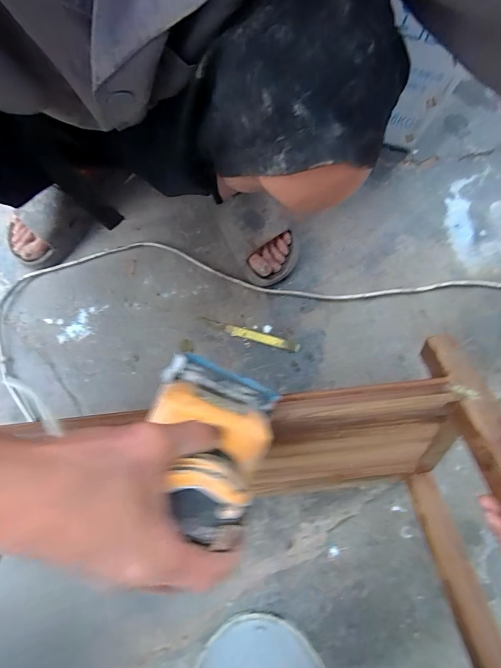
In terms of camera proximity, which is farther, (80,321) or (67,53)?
(80,321)

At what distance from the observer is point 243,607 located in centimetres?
48.9

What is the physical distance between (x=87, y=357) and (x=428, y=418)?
1.728ft

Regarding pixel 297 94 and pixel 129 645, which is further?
pixel 129 645

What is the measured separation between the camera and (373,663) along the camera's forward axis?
18.42 inches

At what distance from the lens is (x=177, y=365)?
293mm

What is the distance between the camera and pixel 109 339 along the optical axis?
566 mm

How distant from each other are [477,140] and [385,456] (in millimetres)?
637

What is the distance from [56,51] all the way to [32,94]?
45mm

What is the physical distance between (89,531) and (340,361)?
1.540ft

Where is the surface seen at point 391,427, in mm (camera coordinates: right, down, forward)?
(157, 104, 359)

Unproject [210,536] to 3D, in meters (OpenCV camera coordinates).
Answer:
(-0.025, 0.128, 0.203)

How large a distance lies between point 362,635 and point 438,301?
53.9 centimetres

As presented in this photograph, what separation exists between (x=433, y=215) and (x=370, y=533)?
562mm

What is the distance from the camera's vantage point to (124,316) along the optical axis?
569mm

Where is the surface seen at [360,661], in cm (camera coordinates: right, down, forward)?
(16.0, 47.6, 46.8)

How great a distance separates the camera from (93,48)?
0.176 meters

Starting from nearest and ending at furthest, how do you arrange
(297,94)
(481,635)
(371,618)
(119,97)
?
(297,94) < (119,97) < (481,635) < (371,618)

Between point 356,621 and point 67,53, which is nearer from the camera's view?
point 67,53

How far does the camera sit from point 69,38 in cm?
17.9

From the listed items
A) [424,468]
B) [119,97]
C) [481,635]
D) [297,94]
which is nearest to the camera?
[297,94]

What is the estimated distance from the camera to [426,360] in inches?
15.25

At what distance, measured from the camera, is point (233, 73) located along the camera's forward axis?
17.1 cm
